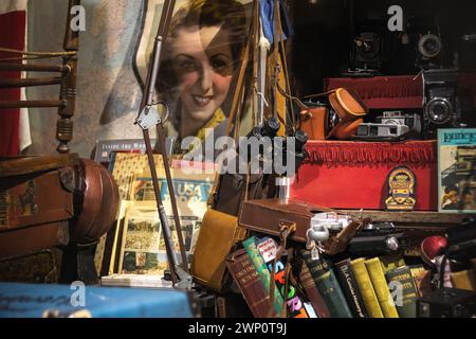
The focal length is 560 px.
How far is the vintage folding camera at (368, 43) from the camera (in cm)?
250.8
